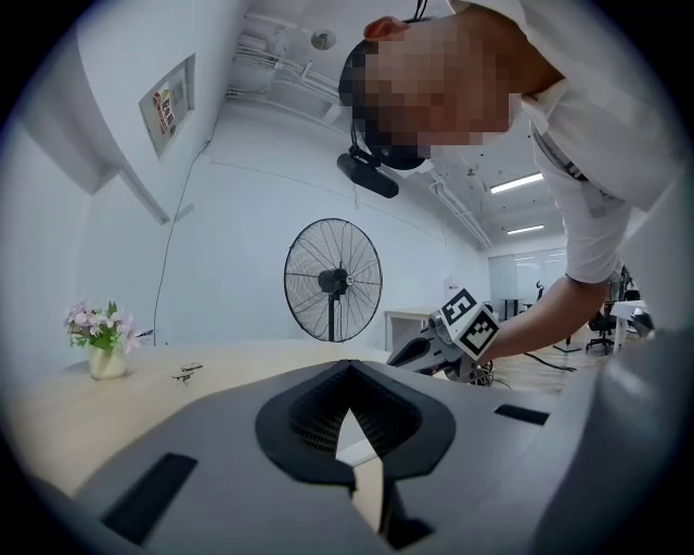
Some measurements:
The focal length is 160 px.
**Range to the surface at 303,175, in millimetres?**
1637 millimetres, roughly.

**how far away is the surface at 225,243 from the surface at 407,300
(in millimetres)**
Somewhere around 2438 millimetres.

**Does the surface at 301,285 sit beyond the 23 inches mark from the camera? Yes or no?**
Yes

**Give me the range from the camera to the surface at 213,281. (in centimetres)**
Roughly 111.4 centimetres from the viewpoint.

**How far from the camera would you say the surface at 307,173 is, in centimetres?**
I'd say 166.7 centimetres.

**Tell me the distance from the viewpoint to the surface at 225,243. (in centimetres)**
It's 118.8 centimetres away.

